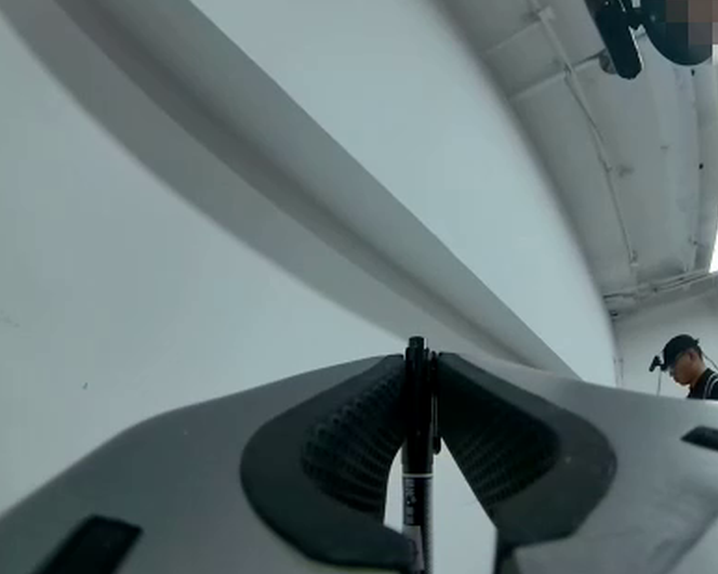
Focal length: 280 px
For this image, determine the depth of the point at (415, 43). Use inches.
The camera is 26.2 in from the point at (415, 43).

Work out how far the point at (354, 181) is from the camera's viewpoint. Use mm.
Its depth is about 464 mm.

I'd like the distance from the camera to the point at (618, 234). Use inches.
Roughly 83.8 in.

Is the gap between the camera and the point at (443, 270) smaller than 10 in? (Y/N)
N

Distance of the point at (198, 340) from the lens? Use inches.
It's about 15.8 in away.

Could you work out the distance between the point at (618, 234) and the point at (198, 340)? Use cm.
Around 340.8 cm, point to point.

